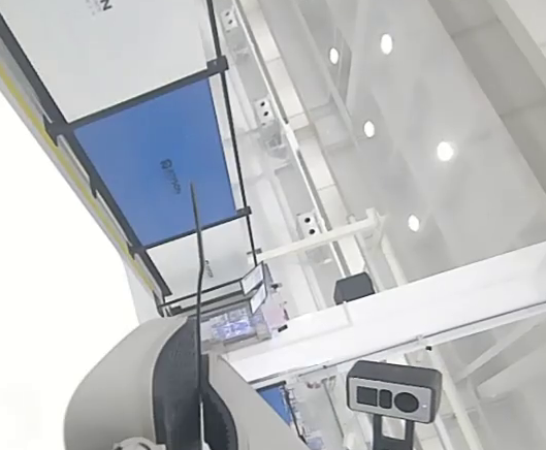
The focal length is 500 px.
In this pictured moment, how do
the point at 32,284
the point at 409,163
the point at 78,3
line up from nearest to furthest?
the point at 32,284 → the point at 78,3 → the point at 409,163

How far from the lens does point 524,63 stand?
4.012m

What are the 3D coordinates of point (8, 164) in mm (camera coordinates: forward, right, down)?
(434, -246, -59)

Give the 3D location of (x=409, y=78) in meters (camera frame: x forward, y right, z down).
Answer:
(5.020, 1.194, -1.259)

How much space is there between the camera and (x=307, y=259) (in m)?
5.524

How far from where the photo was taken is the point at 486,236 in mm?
4331

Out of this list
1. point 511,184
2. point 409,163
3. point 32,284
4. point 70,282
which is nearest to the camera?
point 32,284

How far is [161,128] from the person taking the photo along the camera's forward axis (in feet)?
9.404

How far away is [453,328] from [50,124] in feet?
8.896

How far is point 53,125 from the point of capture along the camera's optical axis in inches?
102.71

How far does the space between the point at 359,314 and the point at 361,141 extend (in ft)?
9.035

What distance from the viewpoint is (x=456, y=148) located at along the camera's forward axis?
14.951 feet

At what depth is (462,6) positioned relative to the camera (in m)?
4.513

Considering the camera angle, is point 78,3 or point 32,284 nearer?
point 32,284

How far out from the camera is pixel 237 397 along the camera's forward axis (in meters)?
0.108

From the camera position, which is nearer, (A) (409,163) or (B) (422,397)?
(B) (422,397)

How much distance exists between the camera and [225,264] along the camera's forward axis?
4.431 meters

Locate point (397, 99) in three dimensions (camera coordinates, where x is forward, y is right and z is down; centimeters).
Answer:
(515.3, 113.7, -111.9)

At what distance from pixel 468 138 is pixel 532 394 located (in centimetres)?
219.0

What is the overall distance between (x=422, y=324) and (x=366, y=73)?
9.930ft

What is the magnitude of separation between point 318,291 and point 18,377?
514.1 cm

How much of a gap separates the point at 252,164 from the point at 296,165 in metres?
0.507
